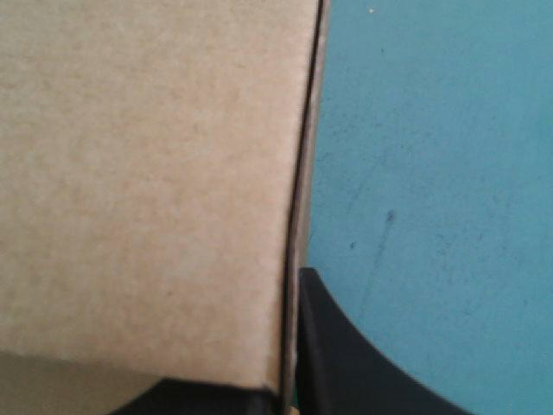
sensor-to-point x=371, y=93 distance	35.5 cm
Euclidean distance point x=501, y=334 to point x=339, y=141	18.3 cm
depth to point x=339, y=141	34.5 cm
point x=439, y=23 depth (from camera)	37.3 cm
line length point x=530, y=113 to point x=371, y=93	12.9 cm
